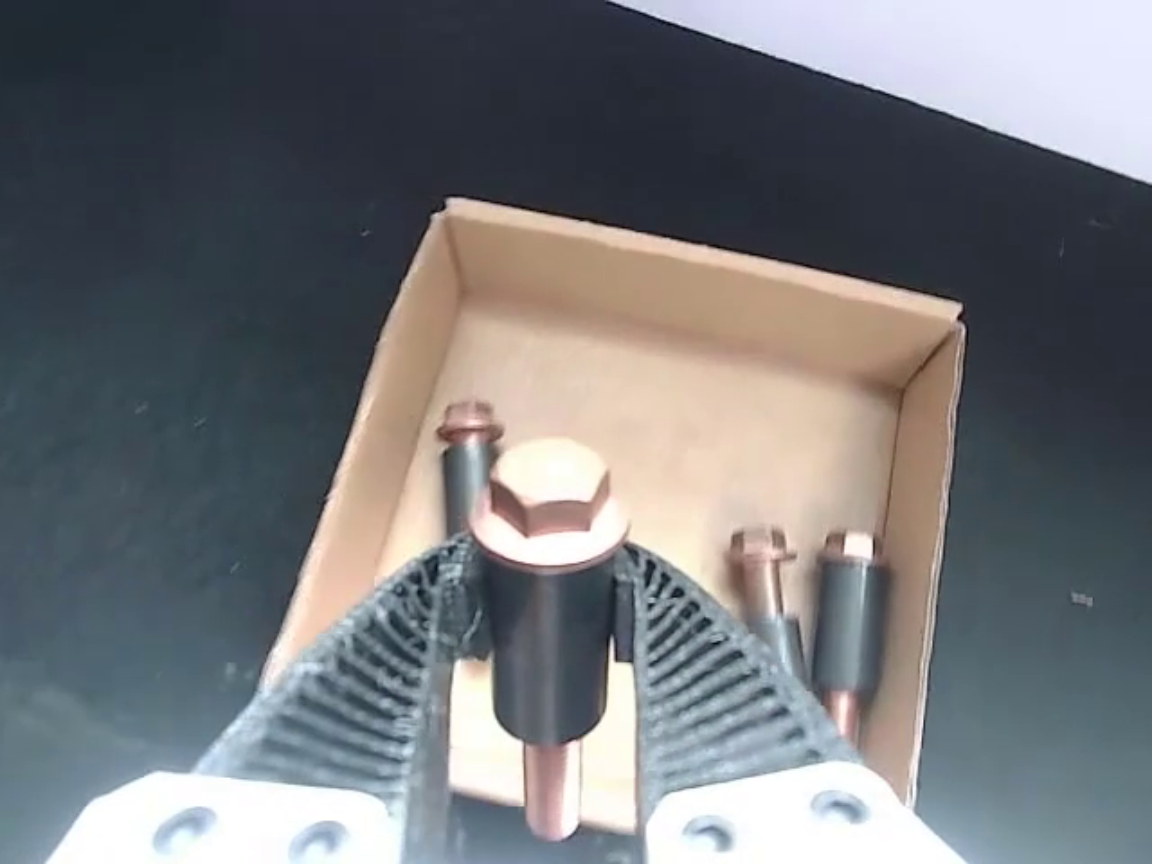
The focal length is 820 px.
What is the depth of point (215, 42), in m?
0.325
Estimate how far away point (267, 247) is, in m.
0.294
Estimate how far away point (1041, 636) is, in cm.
24.6
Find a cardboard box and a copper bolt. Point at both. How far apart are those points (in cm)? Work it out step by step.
Cardboard box: pixel (746, 387), depth ≈ 26.7 cm
Copper bolt: pixel (470, 418), depth ≈ 24.8 cm
Offset across the image ≈ 8.8 cm
Depth offset = 26.7 − 24.8 = 1.9 cm
Straight-line distance = √(offset across the image² + depth offset²) = √(8.8² + 1.9²) = 9.0 cm
